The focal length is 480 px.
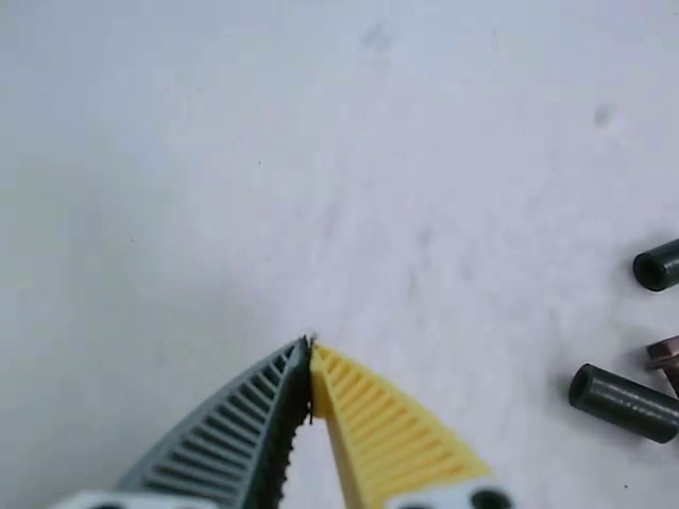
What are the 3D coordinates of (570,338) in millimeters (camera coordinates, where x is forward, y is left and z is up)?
(207, -98, -35)

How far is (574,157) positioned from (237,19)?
0.20 meters

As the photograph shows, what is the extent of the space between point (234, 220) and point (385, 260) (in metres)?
0.07

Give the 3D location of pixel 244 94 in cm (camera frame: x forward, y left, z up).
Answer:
(25.4, 5.1, 8.6)

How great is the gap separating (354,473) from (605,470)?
0.14 m

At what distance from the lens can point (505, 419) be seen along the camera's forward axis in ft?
0.63

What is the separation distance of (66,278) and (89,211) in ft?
0.11

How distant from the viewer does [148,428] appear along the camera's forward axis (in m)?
0.19

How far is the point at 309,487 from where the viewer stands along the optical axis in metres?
0.18

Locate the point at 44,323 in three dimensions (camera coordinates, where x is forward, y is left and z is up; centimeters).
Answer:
(20.4, 12.6, -2.8)

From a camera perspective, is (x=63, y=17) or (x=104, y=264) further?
(x=63, y=17)

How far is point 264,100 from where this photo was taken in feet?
0.83

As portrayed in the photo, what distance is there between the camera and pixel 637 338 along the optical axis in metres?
0.21

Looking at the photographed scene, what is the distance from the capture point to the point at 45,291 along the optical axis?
0.690 feet

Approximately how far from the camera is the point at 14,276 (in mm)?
214

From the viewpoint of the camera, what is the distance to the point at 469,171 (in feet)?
0.78

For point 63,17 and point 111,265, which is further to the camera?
point 63,17

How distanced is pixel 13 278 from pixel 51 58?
0.13 m

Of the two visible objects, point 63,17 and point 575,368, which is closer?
point 575,368

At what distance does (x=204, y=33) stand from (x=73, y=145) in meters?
0.10

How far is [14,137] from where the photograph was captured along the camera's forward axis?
0.24 m
